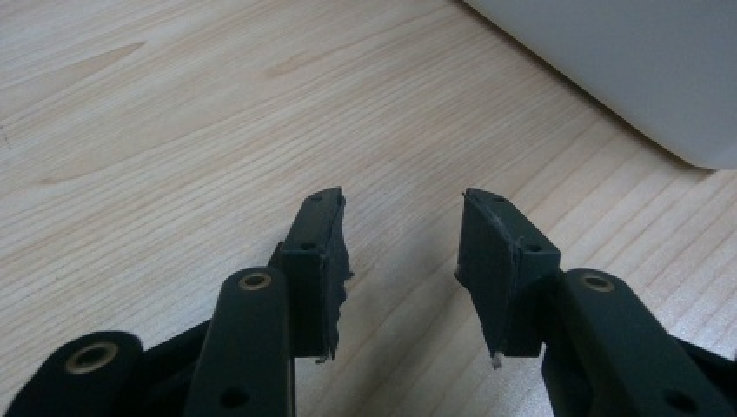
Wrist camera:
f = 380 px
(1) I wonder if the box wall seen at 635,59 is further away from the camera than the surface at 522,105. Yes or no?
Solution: no
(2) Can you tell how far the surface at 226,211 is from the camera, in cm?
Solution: approximately 13 cm
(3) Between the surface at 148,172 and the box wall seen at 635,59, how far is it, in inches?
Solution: approximately 7 in
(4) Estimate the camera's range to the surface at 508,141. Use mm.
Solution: approximately 138 mm
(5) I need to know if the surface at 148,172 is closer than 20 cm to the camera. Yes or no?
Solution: yes
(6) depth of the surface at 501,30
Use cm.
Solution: approximately 17 cm
